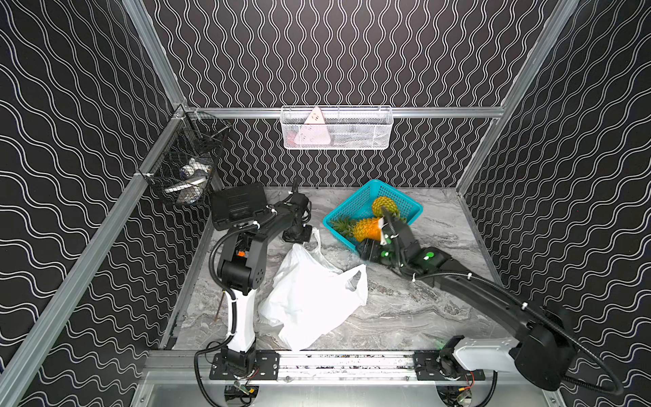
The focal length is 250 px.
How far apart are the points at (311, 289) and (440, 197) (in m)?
0.78
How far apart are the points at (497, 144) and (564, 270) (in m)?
0.54
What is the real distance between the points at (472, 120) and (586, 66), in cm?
36.2
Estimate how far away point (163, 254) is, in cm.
85.2
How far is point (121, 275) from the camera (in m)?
0.69
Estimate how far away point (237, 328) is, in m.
0.62
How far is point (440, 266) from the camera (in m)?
0.55
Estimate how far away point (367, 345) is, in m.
0.80
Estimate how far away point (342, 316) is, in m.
0.80
